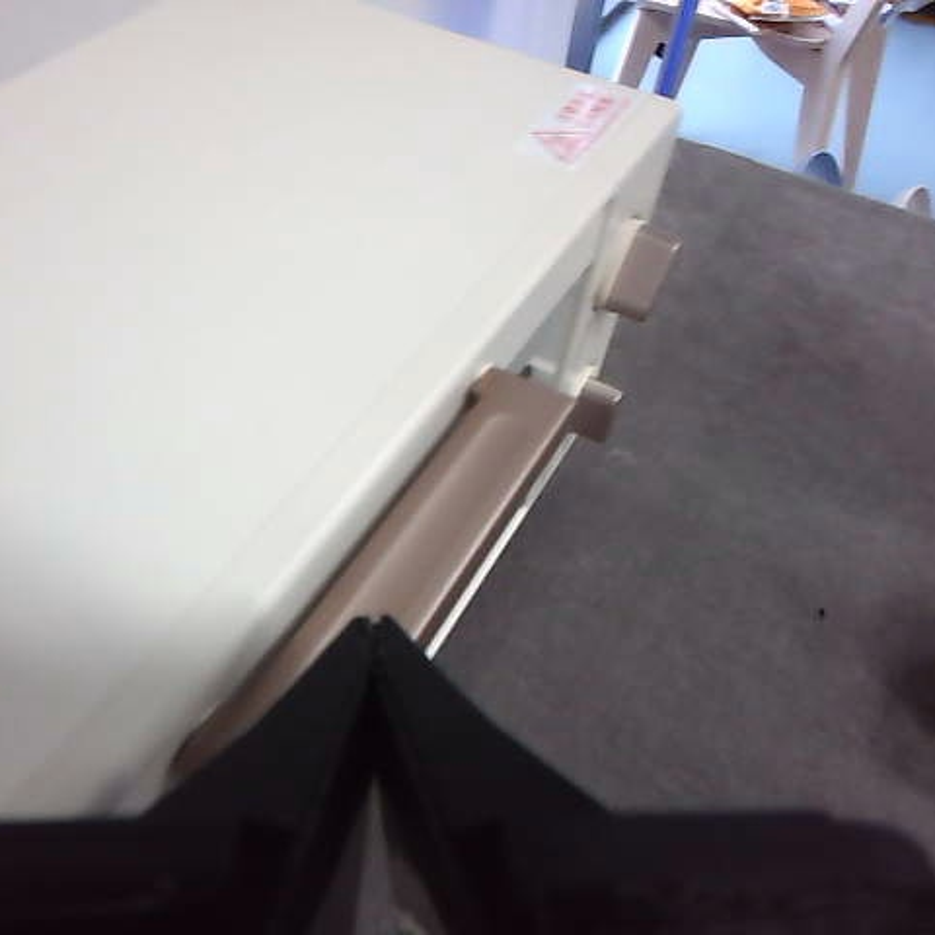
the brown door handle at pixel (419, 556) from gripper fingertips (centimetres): 8.3
